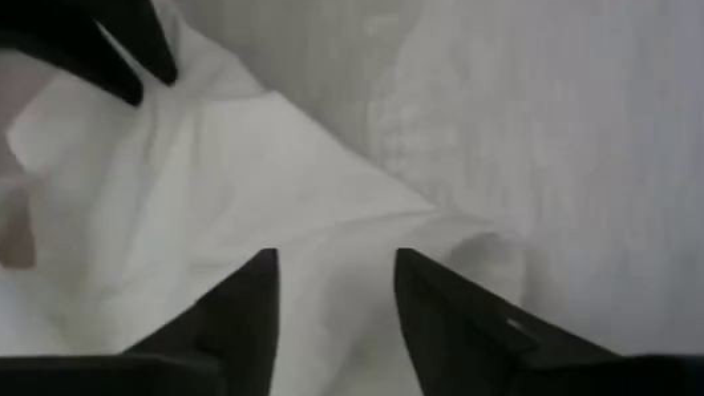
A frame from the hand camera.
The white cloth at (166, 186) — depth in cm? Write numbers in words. Twenty-two centimetres.
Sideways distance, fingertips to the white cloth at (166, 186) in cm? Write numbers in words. Left eight centimetres.
